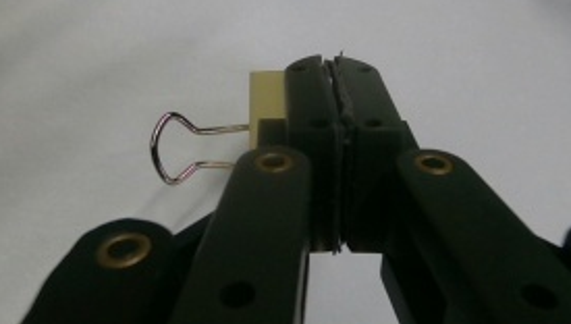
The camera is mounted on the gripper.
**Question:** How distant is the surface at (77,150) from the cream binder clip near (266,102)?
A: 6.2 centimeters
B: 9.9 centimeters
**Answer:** A

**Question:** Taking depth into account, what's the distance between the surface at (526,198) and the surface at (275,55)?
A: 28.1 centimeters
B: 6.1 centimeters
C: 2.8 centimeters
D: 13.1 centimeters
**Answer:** D

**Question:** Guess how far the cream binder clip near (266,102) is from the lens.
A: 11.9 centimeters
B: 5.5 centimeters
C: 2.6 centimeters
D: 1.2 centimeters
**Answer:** A

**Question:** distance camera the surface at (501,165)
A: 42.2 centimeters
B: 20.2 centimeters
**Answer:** B

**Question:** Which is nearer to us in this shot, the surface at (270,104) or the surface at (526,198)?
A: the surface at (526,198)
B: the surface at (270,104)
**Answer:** B

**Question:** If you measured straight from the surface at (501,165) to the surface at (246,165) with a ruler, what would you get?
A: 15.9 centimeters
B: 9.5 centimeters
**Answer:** A

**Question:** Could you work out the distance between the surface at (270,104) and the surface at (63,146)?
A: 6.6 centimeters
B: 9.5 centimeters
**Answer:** A

